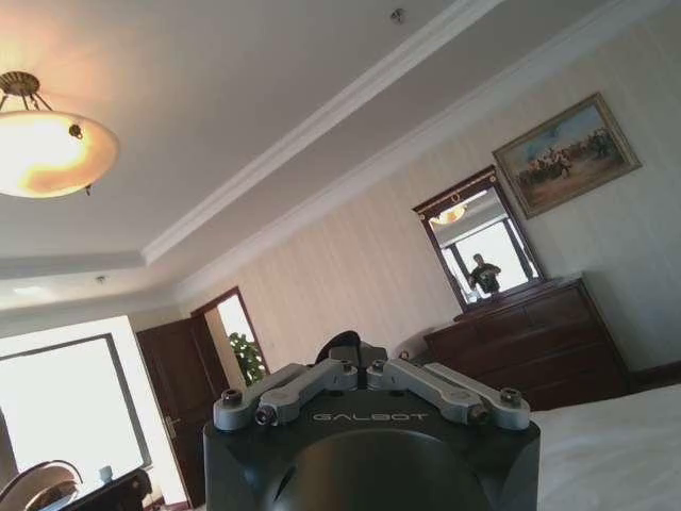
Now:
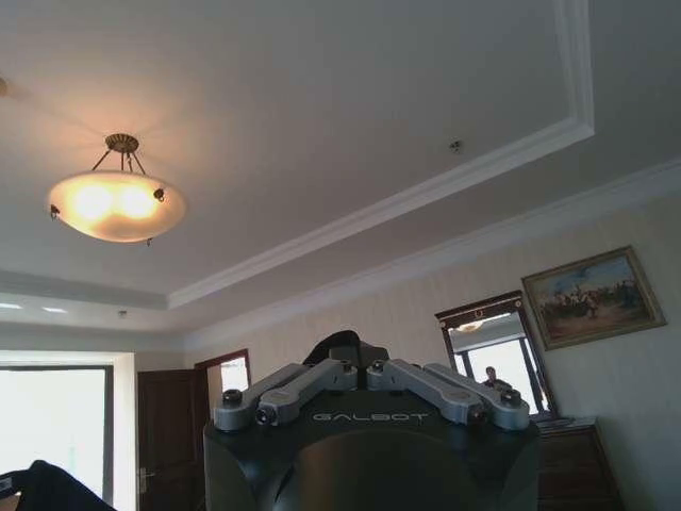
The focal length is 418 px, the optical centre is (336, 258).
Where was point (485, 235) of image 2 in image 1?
[449, 116]
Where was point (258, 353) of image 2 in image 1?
[249, 288]
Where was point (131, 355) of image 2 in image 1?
[125, 318]
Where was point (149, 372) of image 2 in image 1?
[148, 330]
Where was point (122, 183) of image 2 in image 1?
[29, 125]
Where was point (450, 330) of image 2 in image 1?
[431, 222]
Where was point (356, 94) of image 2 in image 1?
out of view
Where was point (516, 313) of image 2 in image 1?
[492, 189]
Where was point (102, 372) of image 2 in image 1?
[103, 341]
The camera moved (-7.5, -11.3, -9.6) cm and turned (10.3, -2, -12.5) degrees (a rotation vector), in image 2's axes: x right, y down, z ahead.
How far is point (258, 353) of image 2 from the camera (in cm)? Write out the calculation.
Match in image 1: (249, 288)
Lens distortion: small
With the camera's turn undone = (249, 288) rotated by (-10.3, 2, 12.5) degrees = (249, 346)
Parallax in x = 249 − 258 = -9 px, too small to triangulate
Estimated depth ≈ 484.0 cm
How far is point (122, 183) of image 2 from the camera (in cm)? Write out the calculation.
Match in image 1: (29, 125)
Lens distortion: small
With the camera's turn undone = (29, 125) rotated by (-10.3, 2, 12.5) degrees = (91, 149)
Parallax in y = 149 − 183 = -34 px
Pixels from centre = 149 − 258 = -109 px
Depth = (focal length × move down − pixels from centre × move ahead) / parallax = (418 × (-11.3) − (-109) × (-9.6)) / (-34) = (-4723.4 − 1046.4) / (-34) = -5769.8 / (-34) = 169.7 cm
